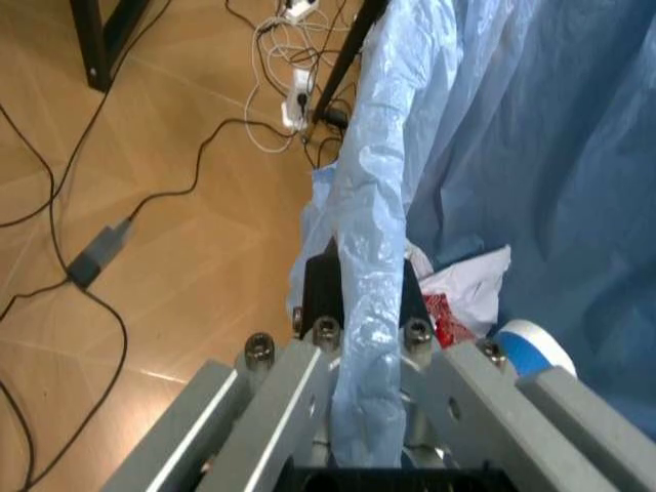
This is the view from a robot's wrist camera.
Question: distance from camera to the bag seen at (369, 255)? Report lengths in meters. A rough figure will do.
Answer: 0.09 meters

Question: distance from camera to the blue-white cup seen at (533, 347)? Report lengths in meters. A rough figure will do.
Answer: 0.20 meters

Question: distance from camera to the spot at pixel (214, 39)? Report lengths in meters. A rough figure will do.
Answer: 1.31 meters

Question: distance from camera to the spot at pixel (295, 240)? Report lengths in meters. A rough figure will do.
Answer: 1.11 meters

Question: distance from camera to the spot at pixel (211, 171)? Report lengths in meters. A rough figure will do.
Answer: 1.09 meters

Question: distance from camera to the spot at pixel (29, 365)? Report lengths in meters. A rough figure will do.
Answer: 0.75 meters

